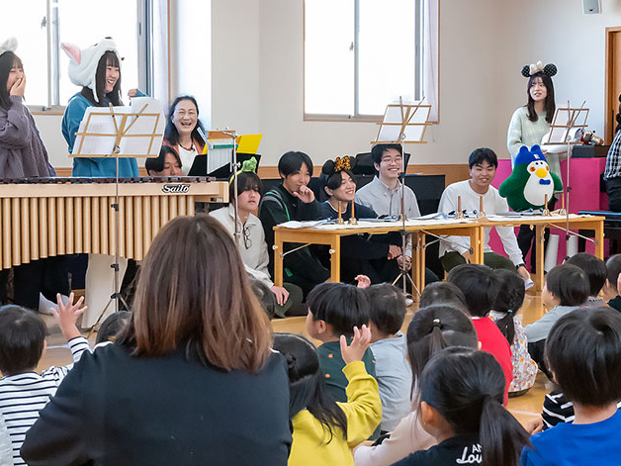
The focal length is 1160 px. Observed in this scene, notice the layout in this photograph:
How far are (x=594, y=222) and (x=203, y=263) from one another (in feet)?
23.5

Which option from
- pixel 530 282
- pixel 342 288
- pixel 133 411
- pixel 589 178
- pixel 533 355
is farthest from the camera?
pixel 589 178

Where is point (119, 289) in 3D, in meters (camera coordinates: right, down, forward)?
(-1.06, 0.31, 6.35)

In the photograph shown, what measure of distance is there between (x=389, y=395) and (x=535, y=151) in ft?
18.4

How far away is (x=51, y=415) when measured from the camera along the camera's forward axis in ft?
6.27

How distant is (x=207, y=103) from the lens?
939 cm

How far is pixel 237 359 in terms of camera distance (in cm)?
193

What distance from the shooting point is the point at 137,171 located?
277 inches

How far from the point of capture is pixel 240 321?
1.94 m

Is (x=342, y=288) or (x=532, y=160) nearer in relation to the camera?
(x=342, y=288)

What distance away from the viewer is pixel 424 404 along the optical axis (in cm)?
238

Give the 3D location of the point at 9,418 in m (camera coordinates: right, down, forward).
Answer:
(-0.86, 0.53, 3.22)

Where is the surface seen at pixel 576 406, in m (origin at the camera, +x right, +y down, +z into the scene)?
(0.58, 0.38, 2.63)

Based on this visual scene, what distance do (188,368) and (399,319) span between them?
1.76m

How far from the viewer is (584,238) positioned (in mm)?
9548

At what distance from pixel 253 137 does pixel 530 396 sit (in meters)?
3.12

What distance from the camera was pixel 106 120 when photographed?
18.7 ft

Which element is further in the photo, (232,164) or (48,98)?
(48,98)

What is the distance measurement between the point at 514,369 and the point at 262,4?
608 centimetres

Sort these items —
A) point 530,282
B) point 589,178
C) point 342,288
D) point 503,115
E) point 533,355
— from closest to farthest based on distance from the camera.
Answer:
1. point 342,288
2. point 533,355
3. point 530,282
4. point 589,178
5. point 503,115

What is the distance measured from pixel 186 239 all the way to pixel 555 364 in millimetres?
999

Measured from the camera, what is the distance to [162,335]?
1894 mm

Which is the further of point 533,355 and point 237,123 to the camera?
point 237,123
